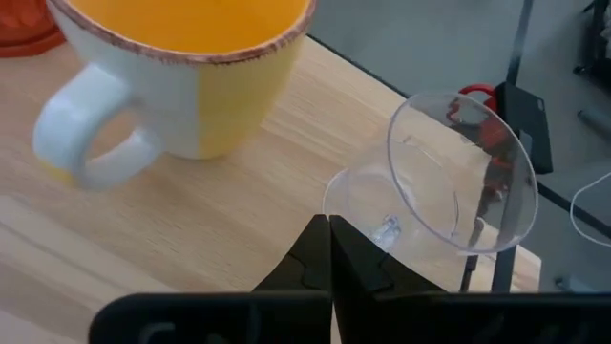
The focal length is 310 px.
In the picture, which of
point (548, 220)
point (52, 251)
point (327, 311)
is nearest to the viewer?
point (327, 311)

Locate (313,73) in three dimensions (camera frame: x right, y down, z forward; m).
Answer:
(0.008, -0.073, 0.222)

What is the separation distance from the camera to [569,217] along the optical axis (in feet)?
5.313

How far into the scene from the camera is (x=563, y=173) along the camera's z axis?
5.941 ft

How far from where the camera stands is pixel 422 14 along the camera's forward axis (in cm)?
201.7

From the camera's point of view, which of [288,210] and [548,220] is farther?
[548,220]

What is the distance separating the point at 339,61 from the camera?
0.232 metres

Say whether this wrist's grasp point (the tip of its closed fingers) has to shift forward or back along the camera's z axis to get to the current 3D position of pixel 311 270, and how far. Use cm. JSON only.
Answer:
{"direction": "back", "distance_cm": 4.3}

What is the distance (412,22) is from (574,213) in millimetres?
1453

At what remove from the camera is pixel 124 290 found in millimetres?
148

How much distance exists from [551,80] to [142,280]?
9.028 feet

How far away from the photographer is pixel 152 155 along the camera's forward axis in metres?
0.143

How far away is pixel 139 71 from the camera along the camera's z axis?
87mm

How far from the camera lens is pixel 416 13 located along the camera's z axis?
2.007 metres

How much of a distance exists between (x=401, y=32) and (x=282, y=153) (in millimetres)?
2000

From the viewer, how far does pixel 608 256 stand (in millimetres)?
1588

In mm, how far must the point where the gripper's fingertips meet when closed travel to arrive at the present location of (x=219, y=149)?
80

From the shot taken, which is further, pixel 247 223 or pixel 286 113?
pixel 286 113

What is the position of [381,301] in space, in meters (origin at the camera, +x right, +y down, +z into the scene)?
(0.014, 0.023, 0.056)

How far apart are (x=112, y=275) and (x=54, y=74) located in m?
0.119

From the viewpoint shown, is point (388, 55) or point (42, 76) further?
point (388, 55)

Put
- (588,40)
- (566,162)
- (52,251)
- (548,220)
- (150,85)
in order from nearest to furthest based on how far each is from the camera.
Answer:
(150,85)
(52,251)
(548,220)
(566,162)
(588,40)

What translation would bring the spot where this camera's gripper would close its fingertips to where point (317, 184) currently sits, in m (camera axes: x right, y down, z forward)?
(-0.002, -0.012, 0.086)

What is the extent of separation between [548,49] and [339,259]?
2.979m

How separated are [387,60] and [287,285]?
189.4 centimetres

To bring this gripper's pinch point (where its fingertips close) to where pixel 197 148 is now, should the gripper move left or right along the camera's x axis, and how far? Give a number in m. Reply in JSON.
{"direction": "left", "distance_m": 0.061}

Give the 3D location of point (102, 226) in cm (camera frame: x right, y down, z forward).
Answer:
(-10.2, 2.7, 15.5)
